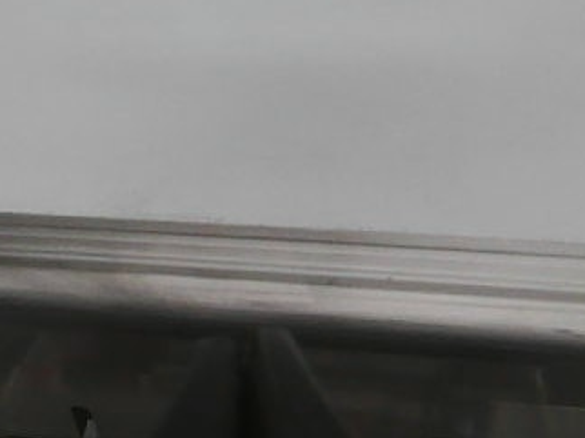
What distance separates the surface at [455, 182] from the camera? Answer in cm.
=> 18.8 centimeters.
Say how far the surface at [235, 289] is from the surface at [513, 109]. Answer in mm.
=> 69 millimeters.
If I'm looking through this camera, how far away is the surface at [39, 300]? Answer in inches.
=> 7.5 inches.
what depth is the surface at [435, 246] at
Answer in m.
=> 0.190 meters.
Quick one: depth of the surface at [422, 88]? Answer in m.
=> 0.187 meters.
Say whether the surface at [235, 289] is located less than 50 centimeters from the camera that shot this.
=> Yes.
